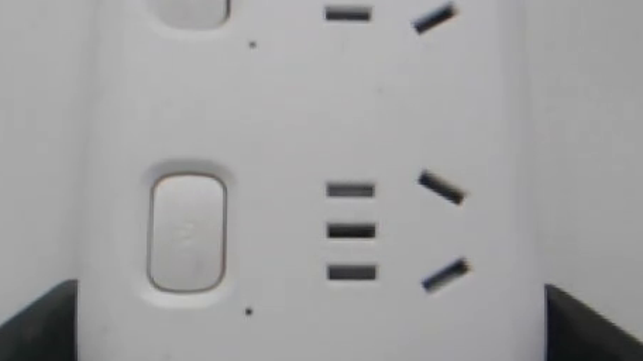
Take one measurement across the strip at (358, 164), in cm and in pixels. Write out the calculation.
Physical size ≈ 6.1 cm
Edges: (89, 164), (522, 164)
Size in the image = 522 − 89 = 433 px
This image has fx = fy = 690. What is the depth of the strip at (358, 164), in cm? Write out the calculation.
Depth = focal length × physical size ÷ size in the image = 690 × 6.1 ÷ 433 = 9.7 cm
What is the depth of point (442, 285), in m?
0.094
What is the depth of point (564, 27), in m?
0.143
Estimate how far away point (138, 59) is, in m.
0.099
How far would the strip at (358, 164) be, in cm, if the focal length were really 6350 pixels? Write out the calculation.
Depth = focal length × physical size ÷ size in the image = 6350 × 6.1 ÷ 433 = 89.5 cm
